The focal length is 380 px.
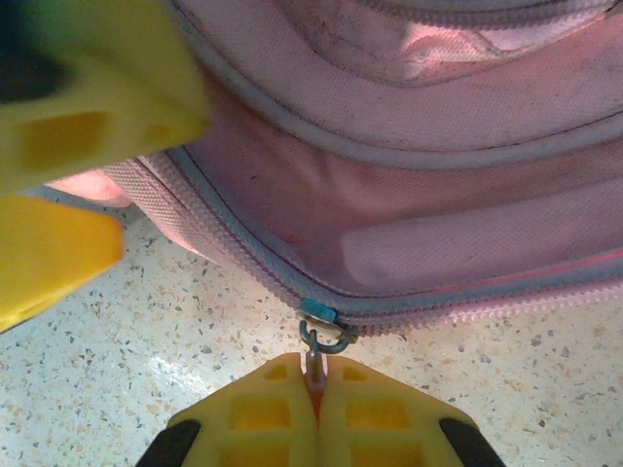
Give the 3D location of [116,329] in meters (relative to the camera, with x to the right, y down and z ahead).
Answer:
(-0.084, 0.039, 0.161)

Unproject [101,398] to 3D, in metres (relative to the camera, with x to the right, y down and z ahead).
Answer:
(-0.089, 0.068, 0.159)

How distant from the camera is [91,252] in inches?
4.67

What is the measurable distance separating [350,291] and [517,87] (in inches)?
3.17

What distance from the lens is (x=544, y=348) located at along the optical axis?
13.3cm

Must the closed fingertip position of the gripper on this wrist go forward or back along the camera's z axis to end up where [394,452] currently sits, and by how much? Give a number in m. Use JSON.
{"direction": "back", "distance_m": 0.034}

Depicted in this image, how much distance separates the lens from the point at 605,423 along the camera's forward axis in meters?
0.13

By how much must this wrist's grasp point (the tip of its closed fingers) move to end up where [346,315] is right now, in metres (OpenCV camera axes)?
(0.008, -0.013, 0.013)

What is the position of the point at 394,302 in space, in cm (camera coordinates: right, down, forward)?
(2.3, 1.8, 10.7)

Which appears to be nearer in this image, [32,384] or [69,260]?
[69,260]

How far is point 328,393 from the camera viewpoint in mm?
72

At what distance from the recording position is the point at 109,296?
0.16 m

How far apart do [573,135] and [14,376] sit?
23.7 cm

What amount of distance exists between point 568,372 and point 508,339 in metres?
0.02

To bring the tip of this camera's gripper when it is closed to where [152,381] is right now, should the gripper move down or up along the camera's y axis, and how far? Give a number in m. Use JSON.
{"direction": "down", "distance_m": 0.025}

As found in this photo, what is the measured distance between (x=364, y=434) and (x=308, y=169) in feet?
0.28

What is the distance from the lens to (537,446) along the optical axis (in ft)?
0.42

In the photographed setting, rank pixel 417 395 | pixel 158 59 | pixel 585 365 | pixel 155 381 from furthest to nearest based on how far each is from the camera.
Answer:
pixel 155 381 > pixel 585 365 > pixel 417 395 > pixel 158 59

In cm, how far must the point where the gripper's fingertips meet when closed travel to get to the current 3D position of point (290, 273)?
3.1

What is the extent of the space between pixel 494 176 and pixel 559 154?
0.02 metres

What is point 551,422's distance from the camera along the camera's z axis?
0.424 ft

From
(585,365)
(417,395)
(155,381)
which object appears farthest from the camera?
(155,381)

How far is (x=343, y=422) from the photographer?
63mm

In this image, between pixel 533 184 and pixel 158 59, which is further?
pixel 533 184

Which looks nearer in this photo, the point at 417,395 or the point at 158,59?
the point at 158,59

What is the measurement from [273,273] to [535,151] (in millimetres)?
88

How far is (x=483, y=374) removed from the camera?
0.14 m
